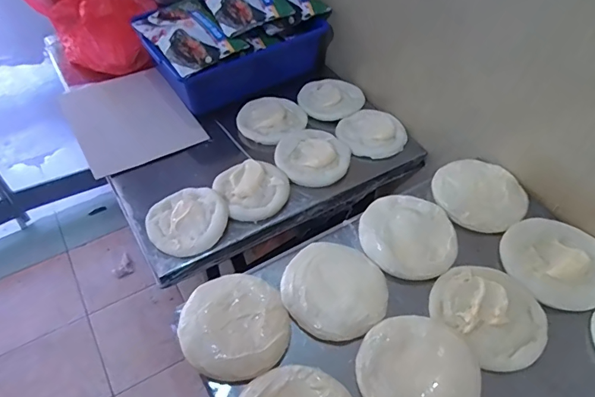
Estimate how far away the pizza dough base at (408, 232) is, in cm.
67.9
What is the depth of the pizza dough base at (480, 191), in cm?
72.6
